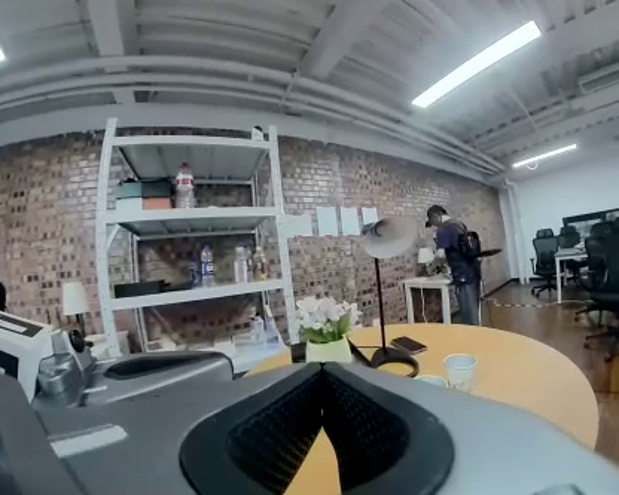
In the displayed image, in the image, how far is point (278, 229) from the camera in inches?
49.41

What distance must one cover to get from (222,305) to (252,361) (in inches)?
26.27

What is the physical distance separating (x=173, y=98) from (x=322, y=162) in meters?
1.522

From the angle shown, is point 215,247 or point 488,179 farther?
point 488,179

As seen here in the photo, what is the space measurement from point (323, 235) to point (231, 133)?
49.28 inches

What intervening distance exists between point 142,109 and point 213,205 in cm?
109.8

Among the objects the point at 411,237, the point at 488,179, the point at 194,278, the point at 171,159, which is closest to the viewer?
the point at 411,237

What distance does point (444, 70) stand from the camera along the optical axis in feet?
5.805

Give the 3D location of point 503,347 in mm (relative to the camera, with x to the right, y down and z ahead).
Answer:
(630, 326, 543)

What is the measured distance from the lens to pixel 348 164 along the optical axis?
2316 mm

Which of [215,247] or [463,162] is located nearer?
[215,247]

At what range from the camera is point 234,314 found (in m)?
1.658

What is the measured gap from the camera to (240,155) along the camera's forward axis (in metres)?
1.355

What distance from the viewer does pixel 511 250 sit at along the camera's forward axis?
4002 mm

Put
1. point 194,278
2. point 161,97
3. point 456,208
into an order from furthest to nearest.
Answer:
point 456,208
point 161,97
point 194,278

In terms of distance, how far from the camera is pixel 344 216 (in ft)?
7.239

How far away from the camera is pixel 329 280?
2.049 m

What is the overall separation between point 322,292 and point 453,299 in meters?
2.231

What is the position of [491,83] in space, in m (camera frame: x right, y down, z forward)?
(1.891, -1.757, 1.622)

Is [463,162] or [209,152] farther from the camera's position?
[463,162]

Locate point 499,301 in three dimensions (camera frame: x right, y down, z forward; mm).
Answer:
(3273, 922, 3066)

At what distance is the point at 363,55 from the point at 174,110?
1771 millimetres

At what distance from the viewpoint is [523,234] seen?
3564 millimetres
